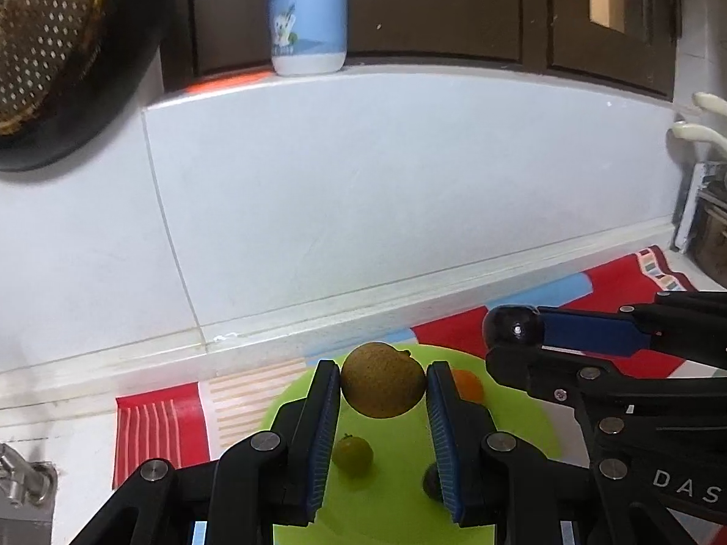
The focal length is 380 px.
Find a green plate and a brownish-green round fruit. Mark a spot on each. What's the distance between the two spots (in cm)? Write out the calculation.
Green plate: at (378, 541), depth ≈ 19.2 cm
Brownish-green round fruit: at (381, 381), depth ≈ 11.0 cm
Difference in the image plane ≈ 13.4 cm
Depth difference = 19.2 - 11.0 = 8.2 cm
Straight-line distance = √(difference in the image plane² + depth difference²) = √(13.4² + 8.2²) = 15.7 cm
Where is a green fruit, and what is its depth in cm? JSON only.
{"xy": [350, 455], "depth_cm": 22.8}
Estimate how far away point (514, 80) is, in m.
0.288
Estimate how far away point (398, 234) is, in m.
0.323
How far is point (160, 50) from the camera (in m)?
0.224
